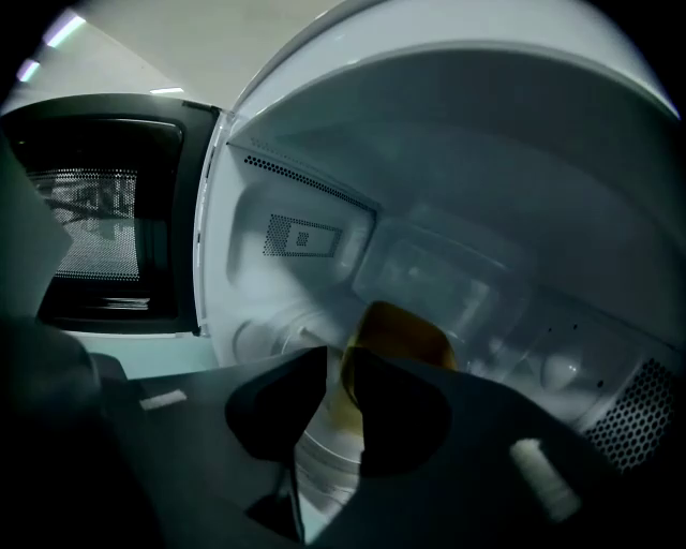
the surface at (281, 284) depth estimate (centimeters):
24
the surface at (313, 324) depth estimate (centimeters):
23
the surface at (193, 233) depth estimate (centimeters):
13
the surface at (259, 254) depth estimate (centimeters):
20
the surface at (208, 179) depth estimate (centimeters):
11
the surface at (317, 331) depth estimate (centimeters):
22
